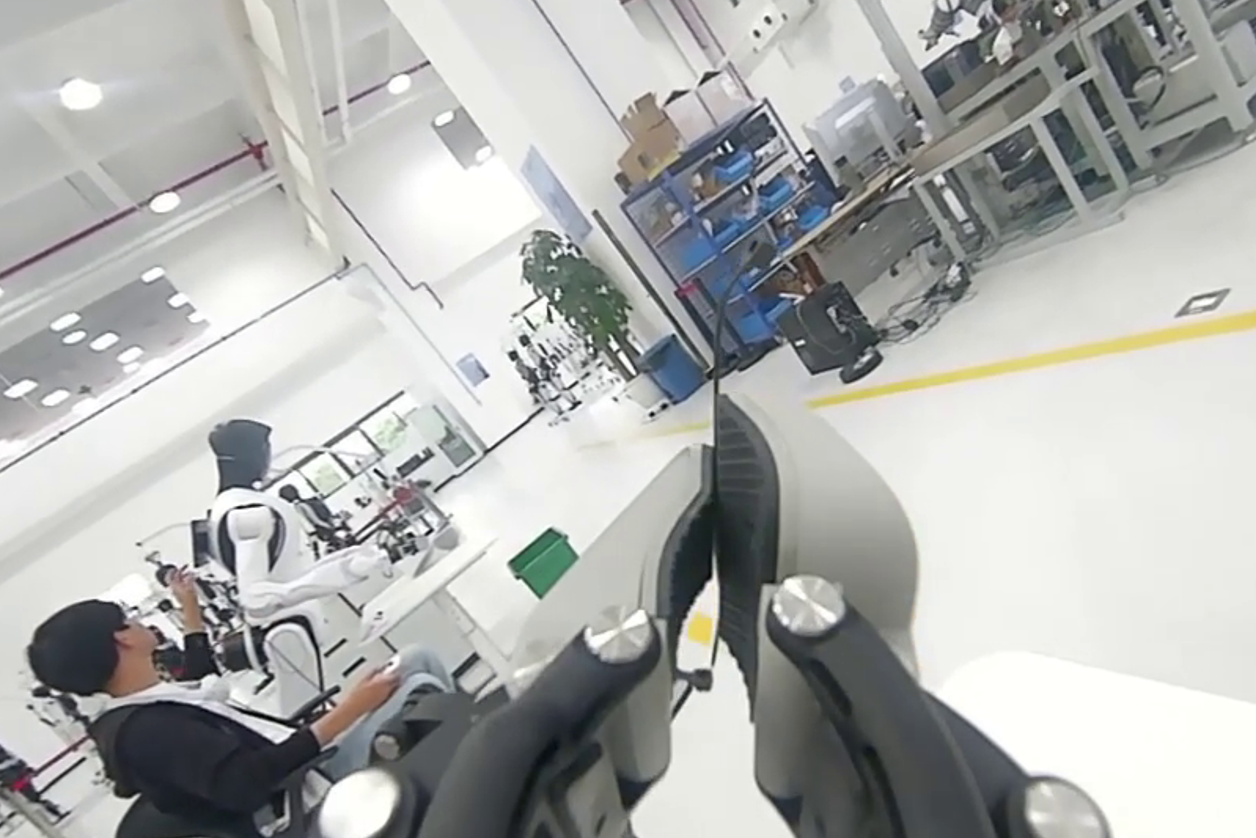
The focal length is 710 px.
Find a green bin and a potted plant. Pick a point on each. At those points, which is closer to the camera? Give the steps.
Green bin: pixel (543, 552), depth ≈ 259.7 cm
Potted plant: pixel (563, 275), depth ≈ 535.8 cm
Depths: 259.7 < 535.8
Closer: green bin
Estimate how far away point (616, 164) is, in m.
4.442
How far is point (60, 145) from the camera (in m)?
4.911
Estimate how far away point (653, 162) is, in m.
4.451
